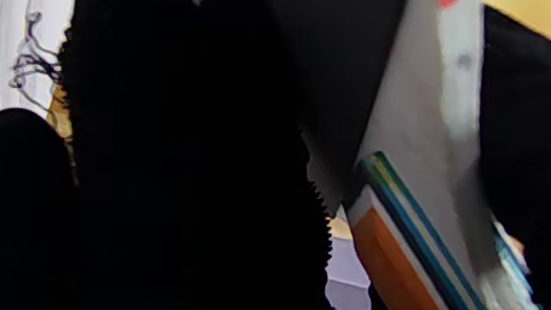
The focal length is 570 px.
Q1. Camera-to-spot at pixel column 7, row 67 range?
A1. Roughly 0.364 metres from the viewpoint.

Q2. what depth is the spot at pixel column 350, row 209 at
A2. Roughly 0.100 metres from the viewpoint.

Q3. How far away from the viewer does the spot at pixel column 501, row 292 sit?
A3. About 0.082 metres from the camera.

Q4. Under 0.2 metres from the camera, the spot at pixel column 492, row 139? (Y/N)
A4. Y

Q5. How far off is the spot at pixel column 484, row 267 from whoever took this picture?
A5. I'd say 0.082 metres.

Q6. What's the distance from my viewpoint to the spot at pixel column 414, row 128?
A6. Looks like 0.078 metres.

